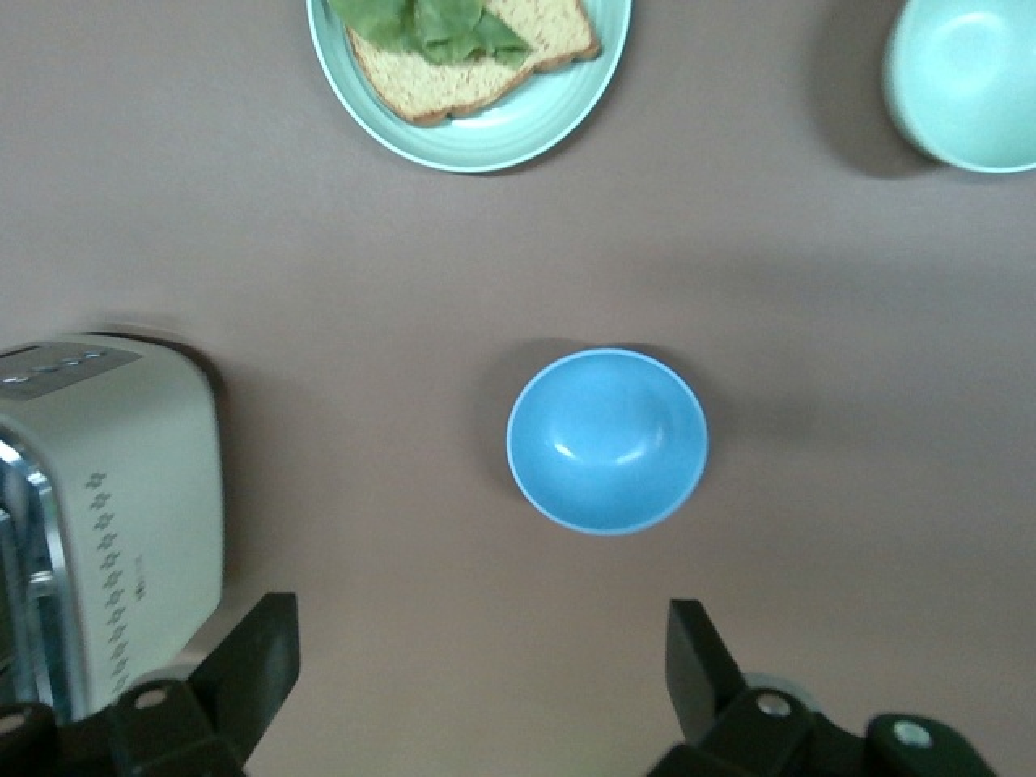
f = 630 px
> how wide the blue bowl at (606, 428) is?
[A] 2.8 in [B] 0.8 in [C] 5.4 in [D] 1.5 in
C
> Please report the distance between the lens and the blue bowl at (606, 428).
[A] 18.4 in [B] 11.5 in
A
